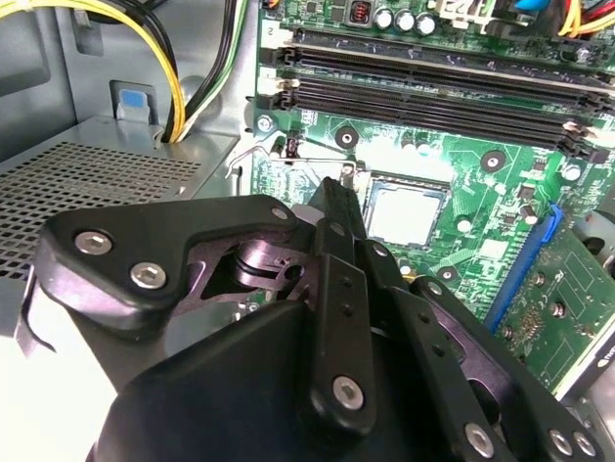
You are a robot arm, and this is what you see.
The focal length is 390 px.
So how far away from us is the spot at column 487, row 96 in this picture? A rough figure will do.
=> ~18cm.
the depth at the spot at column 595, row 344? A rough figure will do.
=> ~16cm.
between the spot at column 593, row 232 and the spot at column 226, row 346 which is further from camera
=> The spot at column 593, row 232.
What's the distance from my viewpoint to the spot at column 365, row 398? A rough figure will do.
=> ~6cm.
